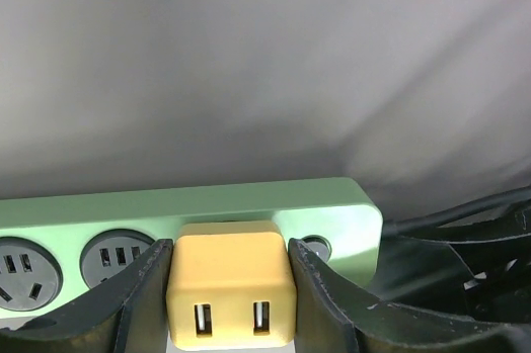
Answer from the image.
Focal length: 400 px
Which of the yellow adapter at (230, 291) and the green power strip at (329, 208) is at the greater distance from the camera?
the green power strip
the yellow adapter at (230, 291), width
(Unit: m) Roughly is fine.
~0.04 m
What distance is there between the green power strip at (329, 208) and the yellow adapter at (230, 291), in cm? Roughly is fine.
~6 cm
